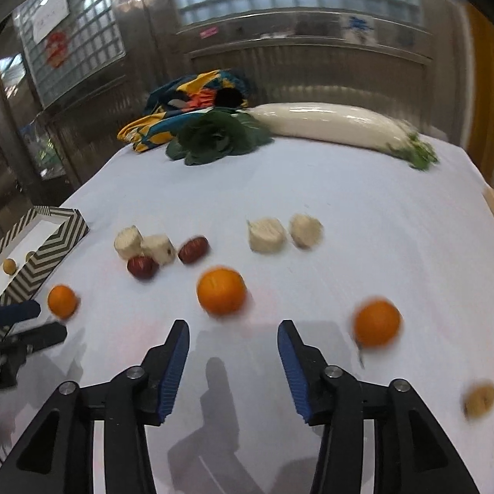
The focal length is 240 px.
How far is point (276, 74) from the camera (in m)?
0.434
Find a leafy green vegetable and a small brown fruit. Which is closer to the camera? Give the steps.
Leafy green vegetable: pixel (215, 134), depth ~ 34.9 cm
Small brown fruit: pixel (194, 249), depth ~ 19.9 cm
Comparison: 19.9 < 34.9
Closer to the camera: small brown fruit
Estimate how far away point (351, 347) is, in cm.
13.1
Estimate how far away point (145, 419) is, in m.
0.062
